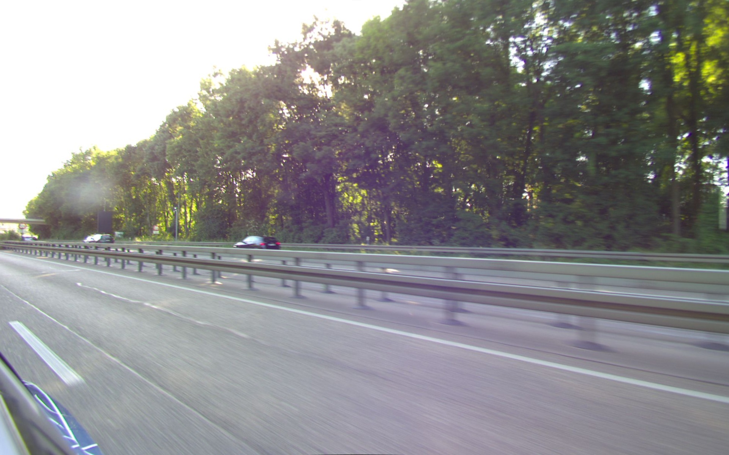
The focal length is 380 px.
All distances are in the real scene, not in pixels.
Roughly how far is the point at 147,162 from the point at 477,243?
48465 mm

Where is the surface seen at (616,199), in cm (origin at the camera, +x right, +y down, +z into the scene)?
(1362, -137, 1999)

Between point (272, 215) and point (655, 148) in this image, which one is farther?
point (272, 215)

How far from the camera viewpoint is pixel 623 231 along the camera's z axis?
19644 millimetres

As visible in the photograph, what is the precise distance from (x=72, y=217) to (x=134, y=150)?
25.1 metres

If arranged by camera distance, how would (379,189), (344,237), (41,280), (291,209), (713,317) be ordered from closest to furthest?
1. (713,317)
2. (41,280)
3. (379,189)
4. (344,237)
5. (291,209)

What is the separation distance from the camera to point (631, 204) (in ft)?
64.8

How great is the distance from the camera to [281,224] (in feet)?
157

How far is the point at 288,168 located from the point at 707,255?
27.5 m

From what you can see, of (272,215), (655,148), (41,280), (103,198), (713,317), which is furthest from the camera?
(103,198)

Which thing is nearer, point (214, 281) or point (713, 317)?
point (713, 317)

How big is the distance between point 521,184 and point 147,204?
199 feet

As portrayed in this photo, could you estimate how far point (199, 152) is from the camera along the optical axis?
42.6m

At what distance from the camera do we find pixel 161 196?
61254mm

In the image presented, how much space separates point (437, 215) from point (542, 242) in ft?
23.4

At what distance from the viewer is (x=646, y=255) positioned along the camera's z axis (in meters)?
16.3

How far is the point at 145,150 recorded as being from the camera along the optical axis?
5936cm

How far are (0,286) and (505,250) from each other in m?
23.9

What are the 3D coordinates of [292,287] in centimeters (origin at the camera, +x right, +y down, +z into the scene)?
(-225, 201, 1283)

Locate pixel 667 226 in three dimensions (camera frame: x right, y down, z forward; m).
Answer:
(16.01, 0.04, 19.64)

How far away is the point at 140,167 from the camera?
6048 centimetres

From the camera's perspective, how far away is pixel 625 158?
19.0m

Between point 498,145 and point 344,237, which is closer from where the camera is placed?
point 498,145
